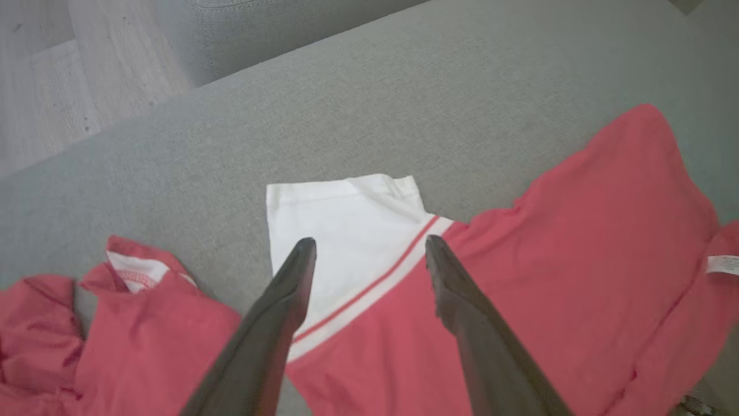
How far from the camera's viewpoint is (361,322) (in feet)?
0.666

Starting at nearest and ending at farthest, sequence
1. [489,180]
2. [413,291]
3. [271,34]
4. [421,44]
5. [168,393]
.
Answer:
[168,393], [413,291], [489,180], [421,44], [271,34]

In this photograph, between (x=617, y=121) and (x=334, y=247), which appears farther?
(x=617, y=121)

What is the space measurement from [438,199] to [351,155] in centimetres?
8.5

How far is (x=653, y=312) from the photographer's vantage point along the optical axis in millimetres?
232

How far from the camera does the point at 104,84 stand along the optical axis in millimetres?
701

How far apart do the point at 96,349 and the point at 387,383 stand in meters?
0.192

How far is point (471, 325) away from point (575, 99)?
33.5cm

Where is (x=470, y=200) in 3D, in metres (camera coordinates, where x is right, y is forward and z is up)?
(0.087, 0.243, 0.017)

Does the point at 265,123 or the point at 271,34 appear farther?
the point at 271,34

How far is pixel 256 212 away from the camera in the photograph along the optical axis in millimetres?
229

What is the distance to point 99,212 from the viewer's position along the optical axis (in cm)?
22.6

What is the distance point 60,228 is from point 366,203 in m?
0.256

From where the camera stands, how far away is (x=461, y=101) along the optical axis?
0.915 ft

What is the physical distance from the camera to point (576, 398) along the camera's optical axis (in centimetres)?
20.0

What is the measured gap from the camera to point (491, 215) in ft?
0.748

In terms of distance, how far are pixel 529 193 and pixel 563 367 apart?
5.47 inches

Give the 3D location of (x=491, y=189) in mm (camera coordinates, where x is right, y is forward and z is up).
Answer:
(108, 248, 27)

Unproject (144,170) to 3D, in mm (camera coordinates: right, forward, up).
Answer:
(-198, 243, 45)

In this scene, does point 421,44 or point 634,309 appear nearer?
point 634,309

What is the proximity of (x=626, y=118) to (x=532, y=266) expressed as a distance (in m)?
0.205

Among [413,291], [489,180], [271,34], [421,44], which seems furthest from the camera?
[271,34]

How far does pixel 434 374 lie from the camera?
20.0cm
